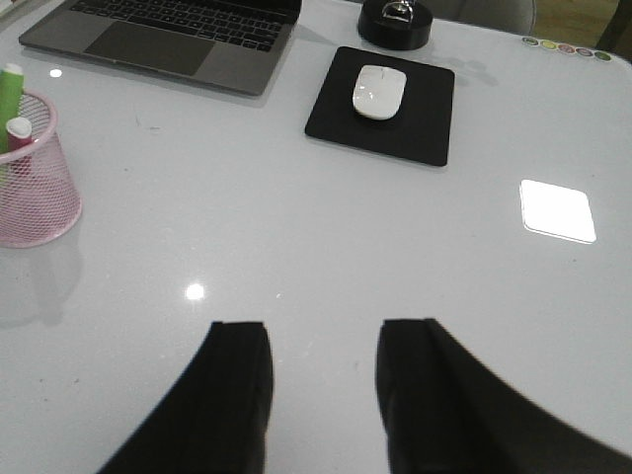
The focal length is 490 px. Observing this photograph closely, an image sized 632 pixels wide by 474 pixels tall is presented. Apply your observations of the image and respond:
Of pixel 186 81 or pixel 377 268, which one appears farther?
pixel 186 81

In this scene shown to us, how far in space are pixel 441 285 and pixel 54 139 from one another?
1.118ft

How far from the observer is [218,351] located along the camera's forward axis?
3.75 inches

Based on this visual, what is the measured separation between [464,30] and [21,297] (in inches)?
27.24

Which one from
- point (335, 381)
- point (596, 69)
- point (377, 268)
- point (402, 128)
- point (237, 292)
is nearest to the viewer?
point (335, 381)

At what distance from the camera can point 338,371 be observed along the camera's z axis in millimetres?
369

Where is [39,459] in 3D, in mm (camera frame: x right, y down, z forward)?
(-172, 148, 309)

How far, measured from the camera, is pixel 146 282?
40.1cm

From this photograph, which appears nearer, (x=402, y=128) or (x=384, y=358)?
(x=384, y=358)

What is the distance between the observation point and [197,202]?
0.47 metres

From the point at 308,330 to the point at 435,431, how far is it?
0.32 m

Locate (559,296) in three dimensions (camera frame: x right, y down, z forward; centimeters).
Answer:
(22.1, 6.4, 44.0)

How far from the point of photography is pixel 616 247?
488mm

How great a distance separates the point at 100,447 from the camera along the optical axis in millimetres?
318

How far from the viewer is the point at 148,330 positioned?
374 mm

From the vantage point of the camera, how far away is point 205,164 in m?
0.50

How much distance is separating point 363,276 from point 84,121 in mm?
339

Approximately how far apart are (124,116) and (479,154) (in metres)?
0.40

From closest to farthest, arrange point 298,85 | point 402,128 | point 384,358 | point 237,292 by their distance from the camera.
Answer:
point 384,358
point 237,292
point 402,128
point 298,85

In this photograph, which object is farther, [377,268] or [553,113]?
[553,113]

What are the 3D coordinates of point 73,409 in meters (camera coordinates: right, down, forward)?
(-0.162, 0.124, 0.331)

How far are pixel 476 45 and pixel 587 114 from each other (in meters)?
0.19

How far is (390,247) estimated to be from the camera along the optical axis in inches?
17.91
